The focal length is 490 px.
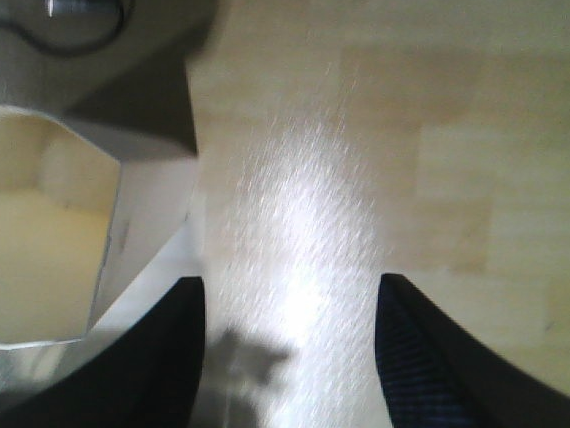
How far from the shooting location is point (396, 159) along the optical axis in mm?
772

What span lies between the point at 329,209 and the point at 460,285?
0.242 metres

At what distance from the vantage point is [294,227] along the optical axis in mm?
780

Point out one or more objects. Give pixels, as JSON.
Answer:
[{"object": "bin", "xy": [58, 236]}]

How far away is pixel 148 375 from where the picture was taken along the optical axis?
3.04 inches

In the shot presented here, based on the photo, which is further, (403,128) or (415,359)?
(403,128)

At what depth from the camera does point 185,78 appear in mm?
756

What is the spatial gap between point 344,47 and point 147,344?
0.734 m

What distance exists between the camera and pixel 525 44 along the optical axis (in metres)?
0.750

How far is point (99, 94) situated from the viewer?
0.765 m

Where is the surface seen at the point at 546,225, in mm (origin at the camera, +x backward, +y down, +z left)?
(-768, 17, -405)

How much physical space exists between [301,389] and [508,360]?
345 mm

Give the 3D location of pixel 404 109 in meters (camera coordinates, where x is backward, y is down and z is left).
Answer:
(-0.766, -0.164, -0.188)

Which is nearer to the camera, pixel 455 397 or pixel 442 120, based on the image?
pixel 455 397

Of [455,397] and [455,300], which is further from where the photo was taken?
[455,300]

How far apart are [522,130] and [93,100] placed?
667mm

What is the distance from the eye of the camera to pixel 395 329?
103 mm

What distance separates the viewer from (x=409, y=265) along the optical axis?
0.799 m
